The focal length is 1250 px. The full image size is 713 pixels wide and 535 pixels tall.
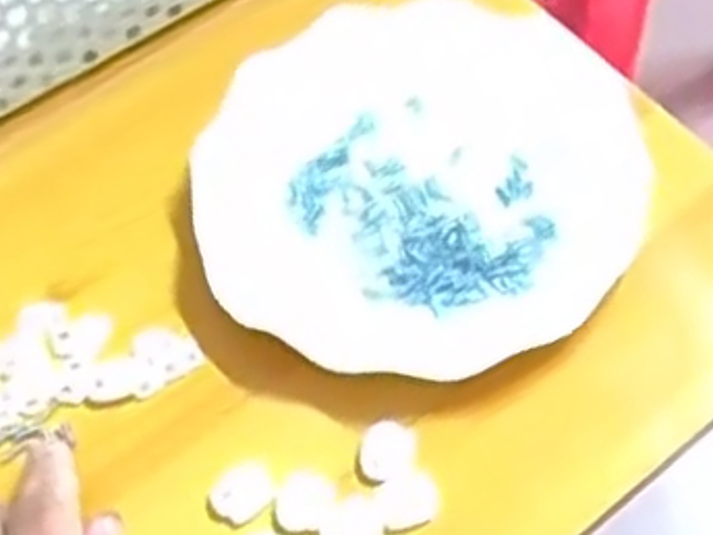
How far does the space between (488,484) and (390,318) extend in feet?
0.494

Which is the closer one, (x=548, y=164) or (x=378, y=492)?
(x=378, y=492)

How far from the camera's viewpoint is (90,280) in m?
0.526

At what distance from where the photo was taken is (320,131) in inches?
21.63

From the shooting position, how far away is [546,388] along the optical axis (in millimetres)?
592

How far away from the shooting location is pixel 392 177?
53.9cm

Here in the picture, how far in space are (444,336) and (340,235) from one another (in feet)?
0.223

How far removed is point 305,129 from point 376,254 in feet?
0.226

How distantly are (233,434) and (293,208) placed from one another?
0.100 m

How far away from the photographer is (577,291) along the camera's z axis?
48.4cm

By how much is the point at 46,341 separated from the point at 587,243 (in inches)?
8.72

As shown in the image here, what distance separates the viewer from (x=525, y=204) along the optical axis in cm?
52.6

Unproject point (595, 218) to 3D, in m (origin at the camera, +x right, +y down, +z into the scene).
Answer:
(0.098, -0.020, 0.506)

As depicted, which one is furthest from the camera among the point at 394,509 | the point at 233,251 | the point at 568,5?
the point at 568,5

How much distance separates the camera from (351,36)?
0.559 m

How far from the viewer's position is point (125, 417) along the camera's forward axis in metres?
0.497

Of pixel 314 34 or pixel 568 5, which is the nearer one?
pixel 314 34

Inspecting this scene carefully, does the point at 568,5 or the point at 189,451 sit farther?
the point at 568,5

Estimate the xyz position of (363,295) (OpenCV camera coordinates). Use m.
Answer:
(0.003, 0.011, 0.508)

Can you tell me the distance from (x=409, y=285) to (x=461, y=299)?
22mm

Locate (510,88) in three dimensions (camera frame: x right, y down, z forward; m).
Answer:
(0.069, -0.080, 0.550)

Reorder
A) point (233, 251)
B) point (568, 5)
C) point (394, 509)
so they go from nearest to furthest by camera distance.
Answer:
point (394, 509), point (233, 251), point (568, 5)

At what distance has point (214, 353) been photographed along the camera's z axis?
0.508m
